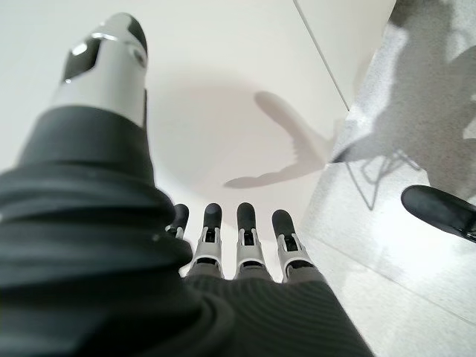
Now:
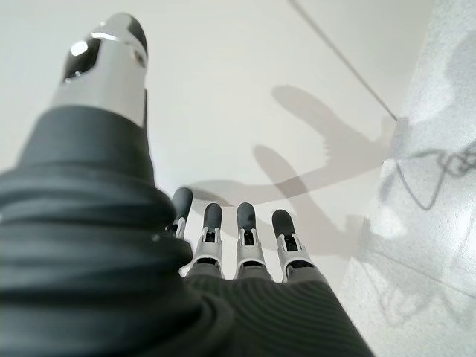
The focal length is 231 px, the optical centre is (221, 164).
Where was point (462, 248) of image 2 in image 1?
[392, 237]
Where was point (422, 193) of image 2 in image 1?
[363, 184]
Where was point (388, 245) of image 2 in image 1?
[328, 233]
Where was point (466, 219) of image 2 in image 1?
[398, 210]
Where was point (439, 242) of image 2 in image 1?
[373, 231]
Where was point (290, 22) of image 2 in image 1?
out of view
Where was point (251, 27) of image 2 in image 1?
out of view
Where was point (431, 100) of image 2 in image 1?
[380, 95]
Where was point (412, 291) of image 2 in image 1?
[344, 276]
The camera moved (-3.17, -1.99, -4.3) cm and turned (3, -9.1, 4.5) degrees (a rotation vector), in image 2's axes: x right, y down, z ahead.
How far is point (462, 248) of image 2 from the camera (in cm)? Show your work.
In image 1: (392, 237)
Lens distortion: too large to triangulate
Depth by eye ≈ 50.2 cm
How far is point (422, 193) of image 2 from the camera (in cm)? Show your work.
In image 1: (363, 184)
Lens distortion: too large to triangulate
Depth by eye ≈ 54.5 cm
